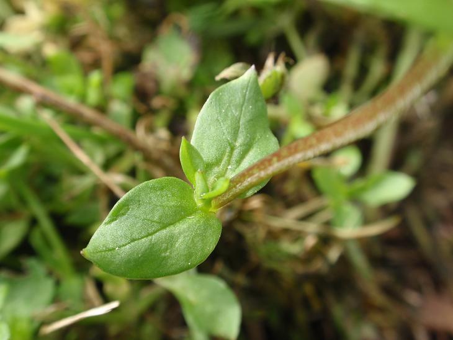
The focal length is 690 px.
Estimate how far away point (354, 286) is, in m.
0.10
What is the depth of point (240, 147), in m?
0.06
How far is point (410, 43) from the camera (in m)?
0.10
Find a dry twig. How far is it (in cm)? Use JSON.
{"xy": [82, 154], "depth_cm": 7.4}
